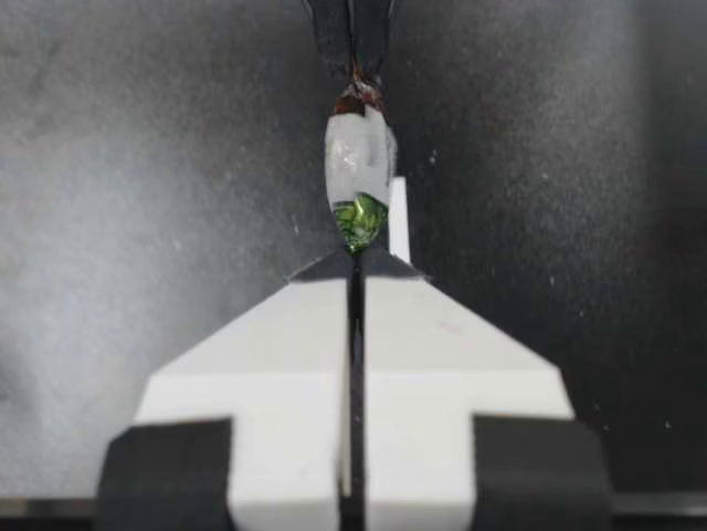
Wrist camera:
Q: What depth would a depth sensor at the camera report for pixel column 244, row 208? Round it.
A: 36 centimeters.
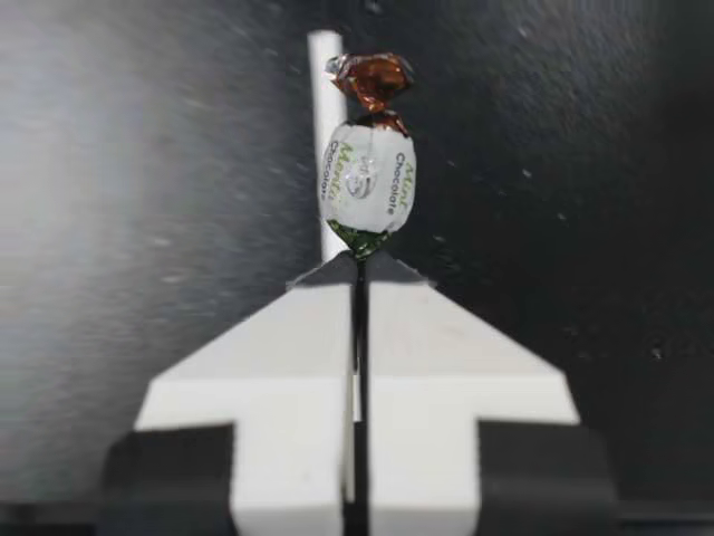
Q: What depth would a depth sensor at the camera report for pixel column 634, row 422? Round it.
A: 28 centimeters.
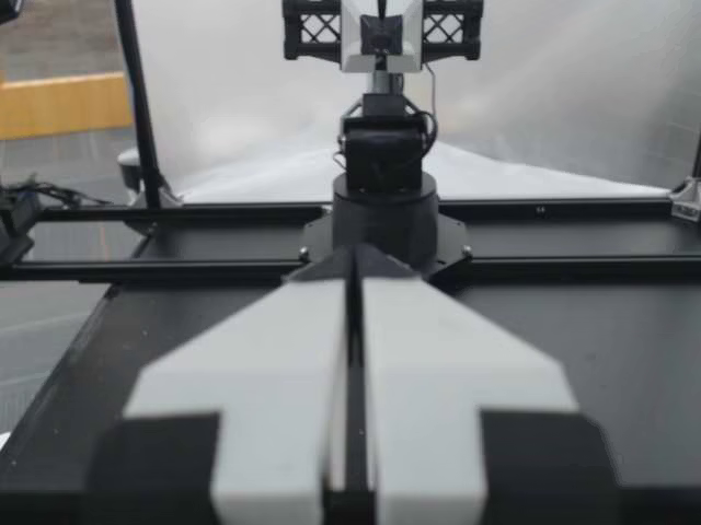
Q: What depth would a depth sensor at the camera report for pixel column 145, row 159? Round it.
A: 100 centimeters.
